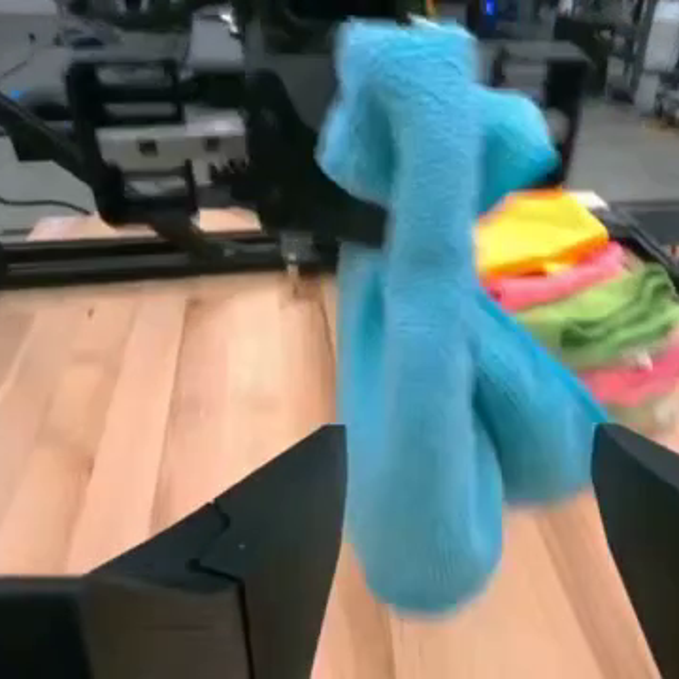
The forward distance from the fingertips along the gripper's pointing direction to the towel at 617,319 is 328 mm.
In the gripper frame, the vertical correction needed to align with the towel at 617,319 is 84 mm down.
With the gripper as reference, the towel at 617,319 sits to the right.
